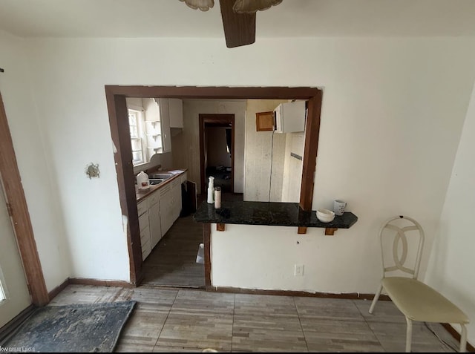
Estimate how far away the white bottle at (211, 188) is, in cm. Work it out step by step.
Edge pixels: (211, 176), (210, 204)
Physical size ≈ 27.7 cm
Size in pixels = √((211 − 210)² + (204 − 176)²) = 28 px
Focal length ≈ 190 px
Distance = focal length × physical size ÷ size in pixels = 190 × 27.7 ÷ 28 = 188.0 cm
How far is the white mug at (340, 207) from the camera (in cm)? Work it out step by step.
Edge pixels: (339, 199), (339, 215)
Physical size ≈ 13.7 cm
Size in pixels = 215 − 199 = 16 px
Distance = focal length × physical size ÷ size in pixels = 190 × 13.7 ÷ 16 = 162.7 cm
